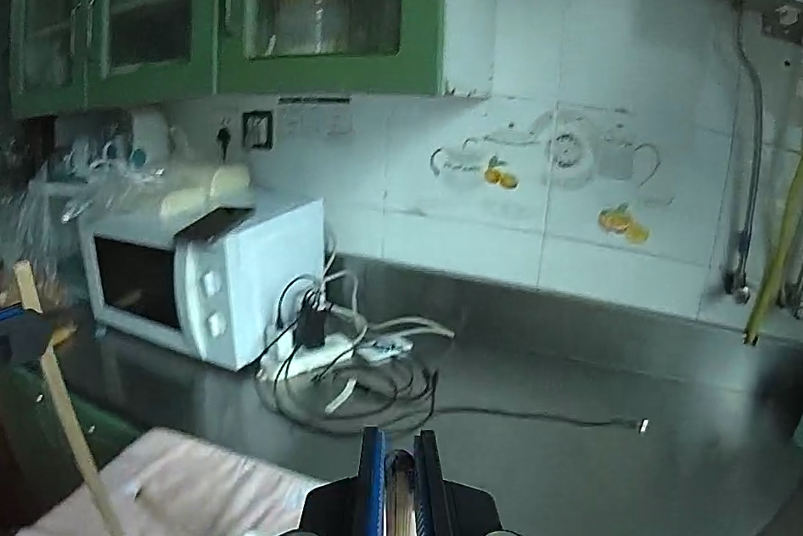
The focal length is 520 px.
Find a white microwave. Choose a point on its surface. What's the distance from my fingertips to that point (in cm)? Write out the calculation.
Where the fingertips would meet: pixel (395, 457), depth ≈ 12.9 cm
White microwave: pixel (197, 290), depth ≈ 83.7 cm
Forward = object depth − fingertip depth = 83.7 − 12.9 = 70.8 cm
Right of the fingertips ≈ -32.7 cm
Down from the fingertips ≈ -7.6 cm
Total distance = √(forward² + right² + down²) = √(70.8² + (-32.7)² + (-7.6)²) = 78.4 cm
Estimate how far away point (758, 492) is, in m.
0.618
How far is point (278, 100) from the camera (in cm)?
105.4
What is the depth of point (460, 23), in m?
0.649
